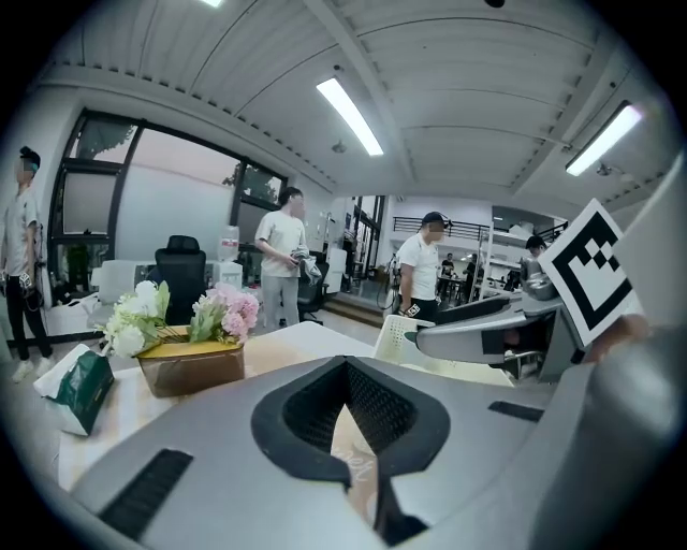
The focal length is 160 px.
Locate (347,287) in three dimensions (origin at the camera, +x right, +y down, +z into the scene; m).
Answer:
(0.112, 0.222, 4.203)

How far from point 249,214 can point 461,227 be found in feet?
17.780

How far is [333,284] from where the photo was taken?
3.541 meters

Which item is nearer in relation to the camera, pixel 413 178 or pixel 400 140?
pixel 400 140

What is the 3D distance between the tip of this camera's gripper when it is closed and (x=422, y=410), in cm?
6.8

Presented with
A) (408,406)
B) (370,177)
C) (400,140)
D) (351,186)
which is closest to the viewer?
(408,406)

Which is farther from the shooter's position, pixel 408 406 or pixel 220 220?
pixel 220 220

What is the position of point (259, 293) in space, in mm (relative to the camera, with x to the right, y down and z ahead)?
(-1318, 235, 2387)

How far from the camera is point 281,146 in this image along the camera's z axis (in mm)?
2203

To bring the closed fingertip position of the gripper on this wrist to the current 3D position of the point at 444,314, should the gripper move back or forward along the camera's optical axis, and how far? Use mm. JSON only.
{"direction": "forward", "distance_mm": 80}

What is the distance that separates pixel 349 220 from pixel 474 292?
360.8 cm

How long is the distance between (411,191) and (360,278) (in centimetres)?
295.8

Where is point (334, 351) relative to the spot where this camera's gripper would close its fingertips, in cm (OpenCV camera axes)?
(-3.5, 17.7, 37.7)

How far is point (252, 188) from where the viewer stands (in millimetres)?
2387

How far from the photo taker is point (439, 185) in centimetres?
261.6

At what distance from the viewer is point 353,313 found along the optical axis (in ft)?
10.089

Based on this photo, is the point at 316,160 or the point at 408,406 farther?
the point at 316,160

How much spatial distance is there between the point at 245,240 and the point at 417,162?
3244mm

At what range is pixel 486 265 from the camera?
1.904 meters

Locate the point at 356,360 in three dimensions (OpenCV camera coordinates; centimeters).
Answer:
(0.9, 5.4, 10.0)

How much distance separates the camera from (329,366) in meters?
0.093

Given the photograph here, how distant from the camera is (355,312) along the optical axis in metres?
3.141

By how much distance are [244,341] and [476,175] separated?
3672 millimetres

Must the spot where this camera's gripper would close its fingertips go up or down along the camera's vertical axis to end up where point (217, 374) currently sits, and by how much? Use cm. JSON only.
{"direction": "down", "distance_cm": 13.7}

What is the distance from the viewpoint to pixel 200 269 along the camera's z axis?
1.294 m

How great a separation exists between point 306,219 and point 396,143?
1805 mm

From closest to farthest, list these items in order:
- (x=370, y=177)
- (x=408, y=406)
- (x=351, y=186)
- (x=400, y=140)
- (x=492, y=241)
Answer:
(x=408, y=406) → (x=400, y=140) → (x=492, y=241) → (x=370, y=177) → (x=351, y=186)
